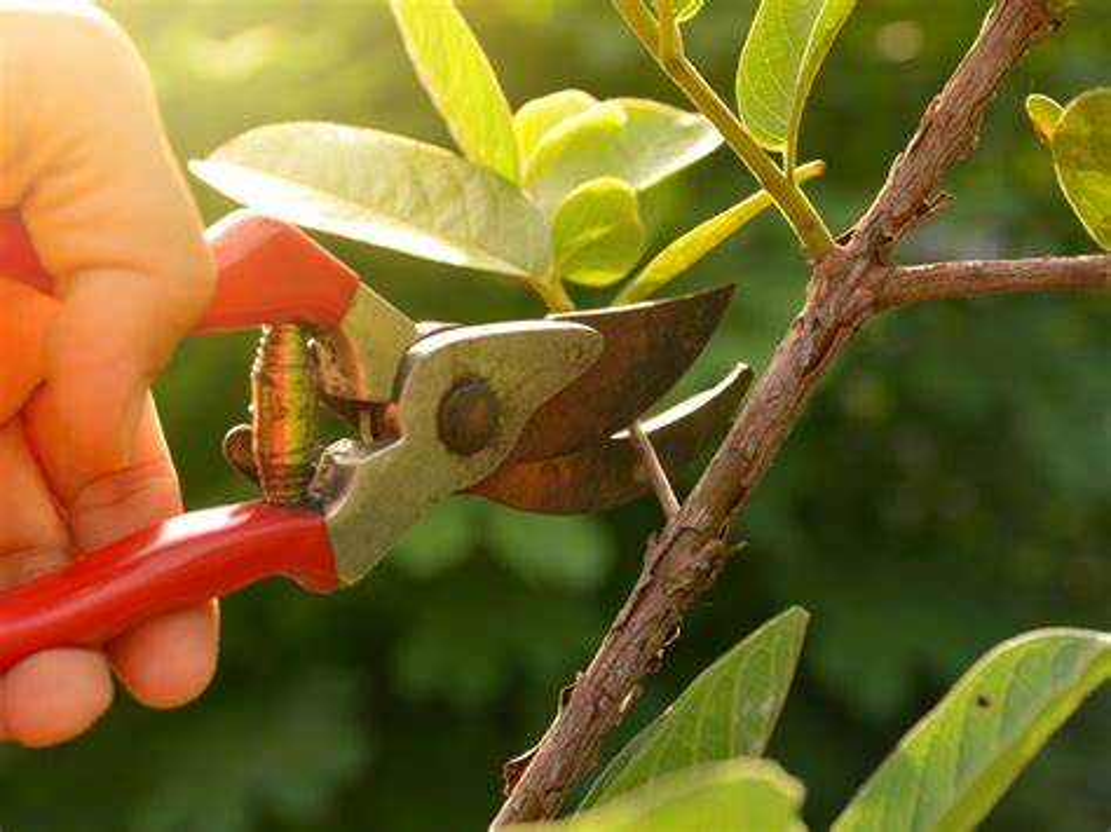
Is the camera more than 110cm away from the brass colored spring? Reply YES or NO. NO
The metal blade near <617, 458> to the green leaf near <383, 193>, how far, in cm? 8.3
Measure the brass colored spring near <284, 413> to the small twig near <655, 469>, straight line. Use cm. 7.3
From where this photo was taken, how far away is the small twig near <655, 469>, in cm? 54.2
Looking at this photo, what's the depth of the metal blade near <617, 458>, in cm? 56.4
